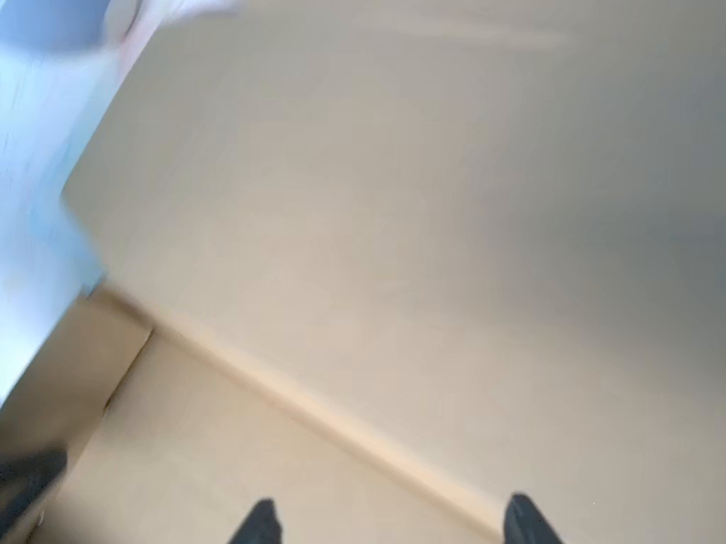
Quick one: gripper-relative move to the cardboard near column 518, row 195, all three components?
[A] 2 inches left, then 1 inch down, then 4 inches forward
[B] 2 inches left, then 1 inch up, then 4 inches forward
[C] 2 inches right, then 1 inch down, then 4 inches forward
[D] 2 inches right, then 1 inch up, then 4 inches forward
D
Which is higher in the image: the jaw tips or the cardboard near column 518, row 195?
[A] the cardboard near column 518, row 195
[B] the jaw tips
A
